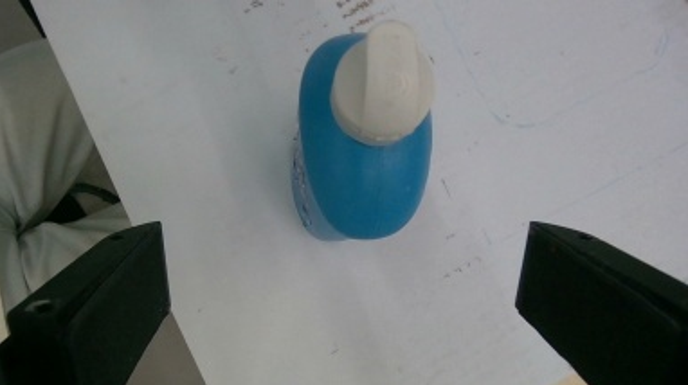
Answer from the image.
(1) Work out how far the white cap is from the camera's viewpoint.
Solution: 0.116 metres
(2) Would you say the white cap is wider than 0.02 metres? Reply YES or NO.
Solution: YES
